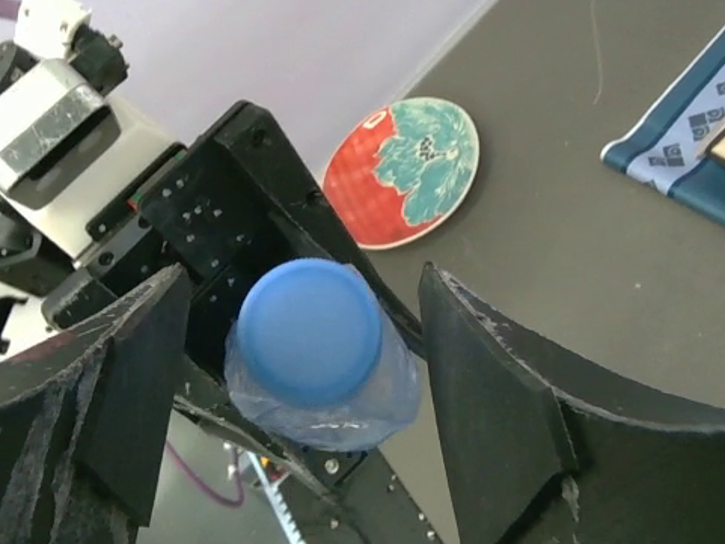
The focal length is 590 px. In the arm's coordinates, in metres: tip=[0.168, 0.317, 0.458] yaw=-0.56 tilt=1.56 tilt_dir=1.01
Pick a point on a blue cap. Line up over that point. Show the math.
Blue cap: pixel (311, 327)
Where the gripper would land: (627, 540)
Gap right in the image: about 0.008 m (measured in the arm's xy plane; from this camera angle, the point appears left of the landing spot)
Gap up in the image: about -0.021 m (measured in the arm's xy plane; from this camera angle, the point appears above the landing spot)
Image right, in the arm's axes = (cos(yaw), sin(yaw)) = (cos(-0.56), sin(-0.56)) = (0.847, -0.531)
Image up, in the arm's axes = (-sin(yaw), cos(yaw)) = (0.531, 0.847)
Move = gap right * image right + gap up * image up = 0.008 * (0.847, -0.531) + (-0.021) * (0.531, 0.847) = (-0.004, -0.022) m
New position = tip + move = (0.168, 0.317) + (-0.004, -0.022) = (0.164, 0.295) m
Distance to move = sqrt((-0.004)^2 + (-0.022)^2) = 0.022 m
Lined up before moving (within 0.02 m)? 0.022 >= 0.02, so no
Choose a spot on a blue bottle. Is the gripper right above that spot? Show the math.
Blue bottle: pixel (321, 369)
Where the gripper would land: (627, 540)
Gap right in the image: about 0.008 m (measured in the arm's xy plane; from this camera angle, the point appears left of the landing spot)
Gap up in the image: about -0.028 m (measured in the arm's xy plane; from this camera angle, the point appears above the landing spot)
Image right, in the arm's axes = (cos(yaw), sin(yaw)) = (cos(-0.56), sin(-0.56)) = (0.847, -0.531)
Image up, in the arm's axes = (-sin(yaw), cos(yaw)) = (0.531, 0.847)
Move = gap right * image right + gap up * image up = 0.008 * (0.847, -0.531) + (-0.028) * (0.531, 0.847) = (-0.008, -0.028) m
New position = tip + move = (0.168, 0.317) + (-0.008, -0.028) = (0.160, 0.289) m
Distance to move = sqrt((-0.008)^2 + (-0.028)^2) = 0.029 m
Lined up (within 0.02 m)? 0.029 >= 0.02, so no
